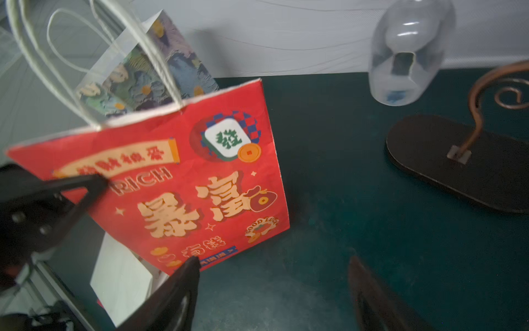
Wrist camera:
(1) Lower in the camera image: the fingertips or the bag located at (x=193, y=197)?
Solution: The fingertips.
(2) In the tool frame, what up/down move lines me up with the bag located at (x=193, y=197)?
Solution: Down: 2.0 inches.
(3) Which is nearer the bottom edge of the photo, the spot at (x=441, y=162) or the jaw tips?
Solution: The jaw tips.
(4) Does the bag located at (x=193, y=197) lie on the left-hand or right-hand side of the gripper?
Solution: Left.
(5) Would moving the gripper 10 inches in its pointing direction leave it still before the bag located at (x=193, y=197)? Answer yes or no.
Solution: No.
